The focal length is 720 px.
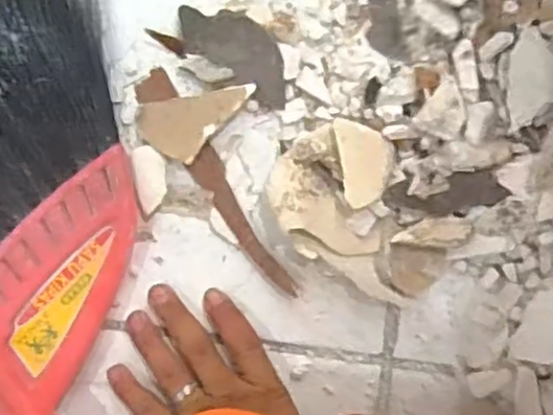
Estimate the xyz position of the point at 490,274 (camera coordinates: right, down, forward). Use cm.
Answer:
(12.8, 4.0, 44.3)

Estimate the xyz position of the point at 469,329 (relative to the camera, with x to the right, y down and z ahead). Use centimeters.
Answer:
(11.6, 7.4, 44.7)

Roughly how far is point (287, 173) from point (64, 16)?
174 mm

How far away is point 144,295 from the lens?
46.1 cm

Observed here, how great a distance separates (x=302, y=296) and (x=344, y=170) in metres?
0.084

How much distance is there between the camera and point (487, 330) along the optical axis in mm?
445

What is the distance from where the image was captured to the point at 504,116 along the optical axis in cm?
42.5

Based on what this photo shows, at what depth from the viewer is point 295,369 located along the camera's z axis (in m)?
0.454

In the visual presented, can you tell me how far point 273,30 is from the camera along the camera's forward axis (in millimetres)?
446

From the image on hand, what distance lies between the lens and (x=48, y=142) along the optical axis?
437 mm

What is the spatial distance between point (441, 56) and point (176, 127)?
0.167 metres

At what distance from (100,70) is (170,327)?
168 millimetres

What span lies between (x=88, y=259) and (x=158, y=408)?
0.101 m

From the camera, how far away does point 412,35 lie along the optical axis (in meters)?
0.448

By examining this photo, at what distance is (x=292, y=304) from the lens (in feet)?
1.484

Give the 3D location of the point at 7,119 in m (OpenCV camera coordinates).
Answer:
(-0.166, -0.054, 0.433)

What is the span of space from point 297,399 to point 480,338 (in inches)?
4.61

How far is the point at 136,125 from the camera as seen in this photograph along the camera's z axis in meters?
0.455
